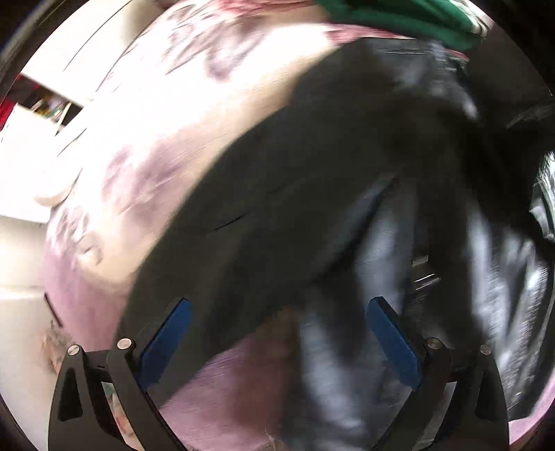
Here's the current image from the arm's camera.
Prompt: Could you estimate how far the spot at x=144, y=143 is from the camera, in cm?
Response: roughly 26.1 centimeters

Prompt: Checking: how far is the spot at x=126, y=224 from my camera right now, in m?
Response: roughly 0.258 meters

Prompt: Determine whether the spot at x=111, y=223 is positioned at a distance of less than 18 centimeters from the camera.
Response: no

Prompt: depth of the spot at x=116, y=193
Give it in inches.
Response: roughly 10.5 inches

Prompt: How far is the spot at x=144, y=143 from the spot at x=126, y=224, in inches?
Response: roughly 5.0 inches

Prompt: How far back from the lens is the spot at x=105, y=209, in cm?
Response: roughly 27.1 centimeters

